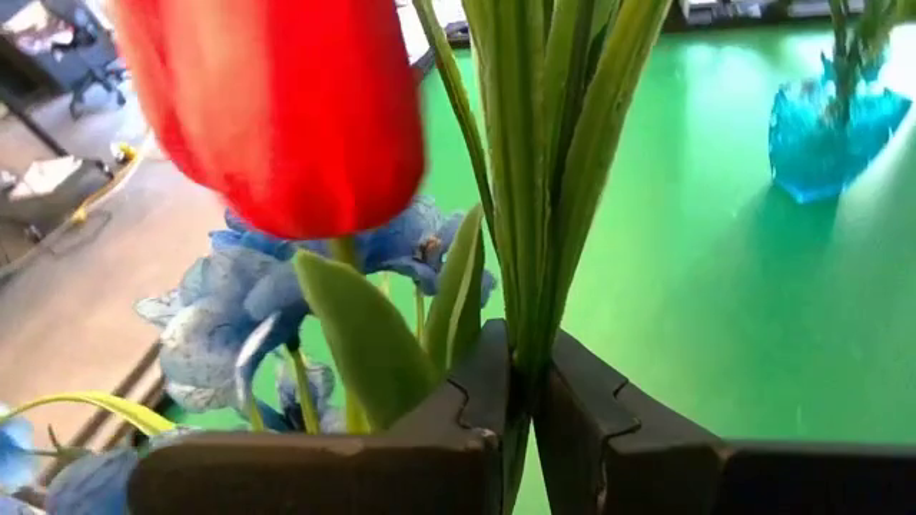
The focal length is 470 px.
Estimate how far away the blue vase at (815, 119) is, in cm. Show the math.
Real size ≈ 9.4 cm
Edge pixels: (780, 90), (867, 162)
Size in the image = √((867 - 780)² + (162 - 90)²) = 113 px
Distance from the camera = focal length · real size / size in the image = 470 · 9.4 / 113 = 39.1 cm
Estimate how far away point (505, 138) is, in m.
0.072
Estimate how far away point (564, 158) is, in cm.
7.6
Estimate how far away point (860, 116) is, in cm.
37.1
